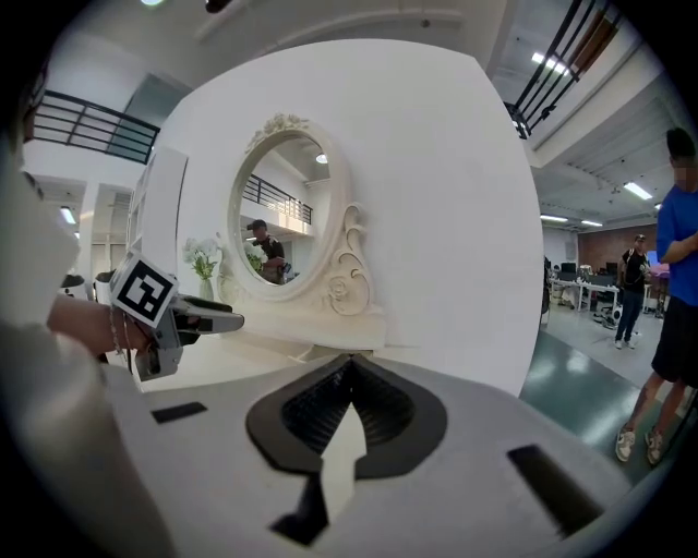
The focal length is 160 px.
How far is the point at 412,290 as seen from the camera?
1.486 feet

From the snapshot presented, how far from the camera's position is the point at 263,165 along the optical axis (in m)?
0.556

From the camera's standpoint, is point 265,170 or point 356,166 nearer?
point 356,166

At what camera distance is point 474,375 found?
41.4cm

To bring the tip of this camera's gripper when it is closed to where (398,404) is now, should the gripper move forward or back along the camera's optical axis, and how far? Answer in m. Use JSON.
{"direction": "back", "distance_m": 0.044}

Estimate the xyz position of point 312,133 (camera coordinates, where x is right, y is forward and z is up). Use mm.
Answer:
(-132, 441, 472)

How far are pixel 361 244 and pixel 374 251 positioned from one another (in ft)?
0.145

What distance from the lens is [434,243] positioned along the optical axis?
433mm

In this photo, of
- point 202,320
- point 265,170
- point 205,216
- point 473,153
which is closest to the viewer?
point 202,320

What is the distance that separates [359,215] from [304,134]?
37.9cm

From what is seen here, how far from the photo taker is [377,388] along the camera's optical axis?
0.077 metres

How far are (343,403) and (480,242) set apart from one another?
519 millimetres

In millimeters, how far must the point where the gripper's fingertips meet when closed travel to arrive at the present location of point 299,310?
437

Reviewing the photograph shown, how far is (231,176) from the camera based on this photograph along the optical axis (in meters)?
0.547

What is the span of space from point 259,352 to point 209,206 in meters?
0.713

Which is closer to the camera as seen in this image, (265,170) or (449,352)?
(449,352)

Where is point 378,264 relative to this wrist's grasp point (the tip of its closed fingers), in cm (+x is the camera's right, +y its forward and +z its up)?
(8.6, 36.7, 8.3)

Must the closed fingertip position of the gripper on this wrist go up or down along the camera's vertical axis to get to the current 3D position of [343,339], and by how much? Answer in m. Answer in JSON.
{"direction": "down", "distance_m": 0.091}

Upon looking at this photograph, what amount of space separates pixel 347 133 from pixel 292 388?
0.668m

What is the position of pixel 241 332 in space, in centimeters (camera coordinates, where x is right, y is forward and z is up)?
(-43.7, 55.9, -23.1)

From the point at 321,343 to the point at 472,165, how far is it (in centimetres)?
66.3

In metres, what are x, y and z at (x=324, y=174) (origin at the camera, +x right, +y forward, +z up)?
(-0.089, 0.477, 0.321)

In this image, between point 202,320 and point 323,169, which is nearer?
point 202,320

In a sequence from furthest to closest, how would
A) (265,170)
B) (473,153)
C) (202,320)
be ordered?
1. (265,170)
2. (473,153)
3. (202,320)

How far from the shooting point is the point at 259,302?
21.70 inches

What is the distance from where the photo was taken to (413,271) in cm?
45.0

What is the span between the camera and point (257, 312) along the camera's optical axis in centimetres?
55.4
